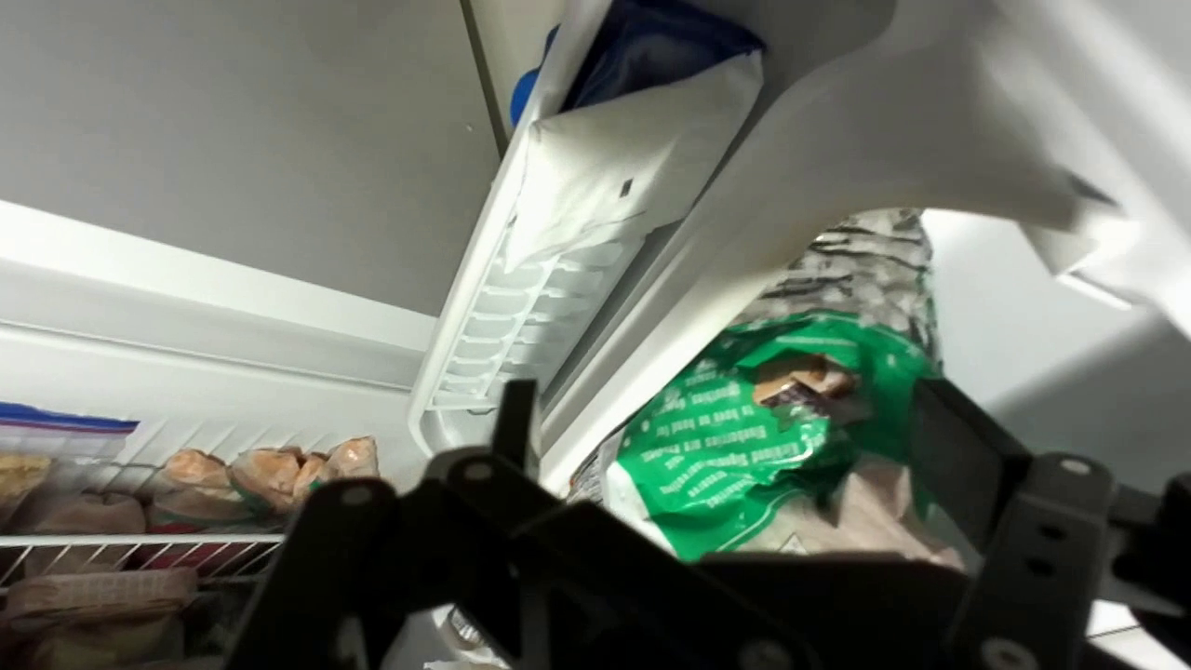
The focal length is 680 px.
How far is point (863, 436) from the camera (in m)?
0.238
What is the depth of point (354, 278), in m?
0.697
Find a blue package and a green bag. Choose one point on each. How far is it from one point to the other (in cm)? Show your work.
Blue package: pixel (663, 40), depth ≈ 35.8 cm
Green bag: pixel (742, 440), depth ≈ 24.9 cm
Offset across the image ≈ 19.4 cm
Depth offset = 35.8 - 24.9 = 10.9 cm
Straight-line distance = sqrt(offset across the image^2 + depth offset^2) = sqrt(19.4^2 + 10.9^2) = 22.3 cm
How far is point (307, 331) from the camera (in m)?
0.719
